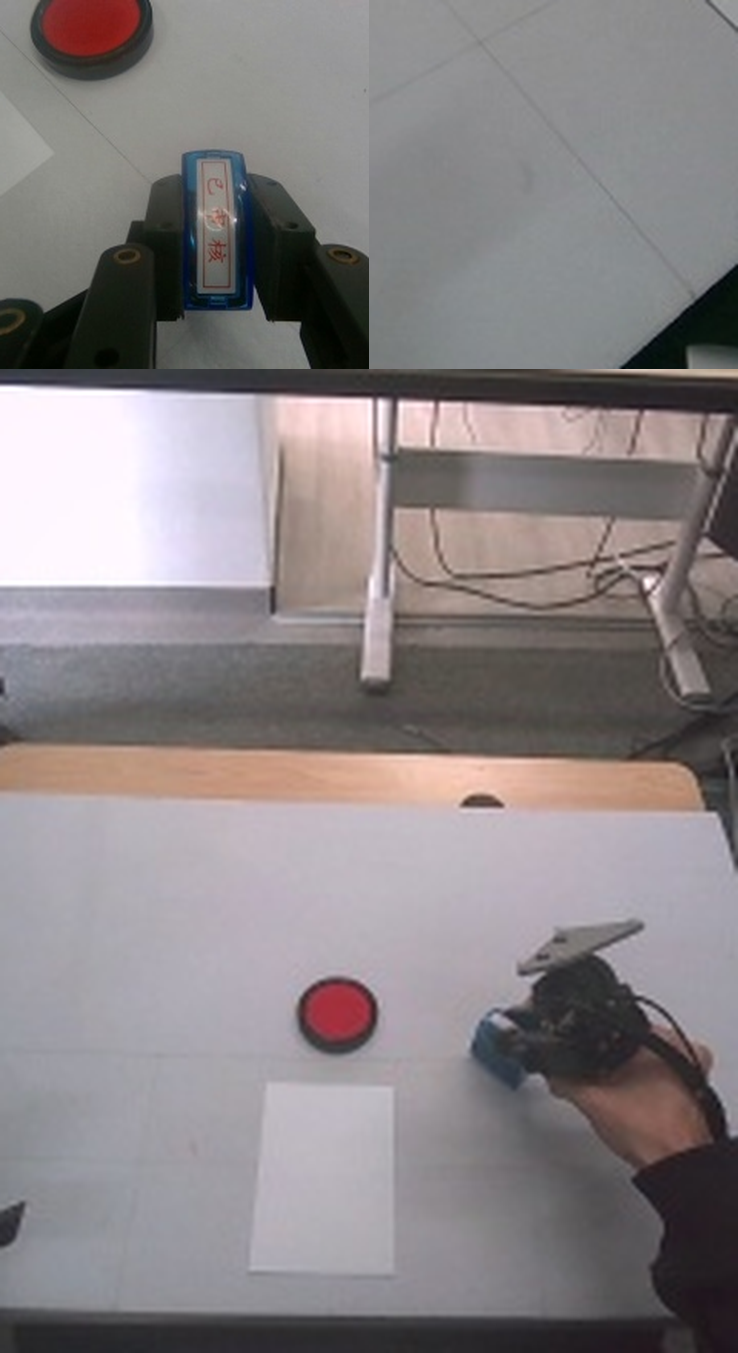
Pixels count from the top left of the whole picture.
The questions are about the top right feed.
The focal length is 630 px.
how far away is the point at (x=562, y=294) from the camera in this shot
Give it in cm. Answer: 19.3
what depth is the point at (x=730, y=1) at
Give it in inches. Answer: 10.5
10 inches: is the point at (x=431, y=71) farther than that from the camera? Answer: no
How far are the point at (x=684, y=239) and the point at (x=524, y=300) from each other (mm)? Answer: 58
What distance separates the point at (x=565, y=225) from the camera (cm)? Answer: 20.3
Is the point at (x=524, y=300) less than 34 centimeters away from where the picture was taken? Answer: yes
